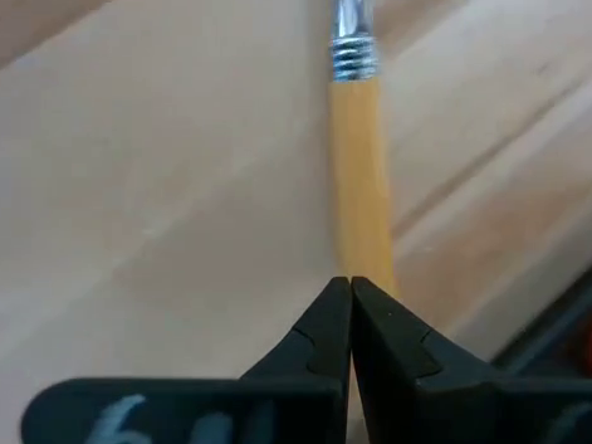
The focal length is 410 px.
the spoon at (360, 172) camera depth = 0.107 m.
the spot at (166, 131) vs the spot at (405, 136) closest = The spot at (166, 131).
the spot at (78, 107) distance from lens = 0.084 m.
the spot at (33, 28) distance from lens = 0.078 m.
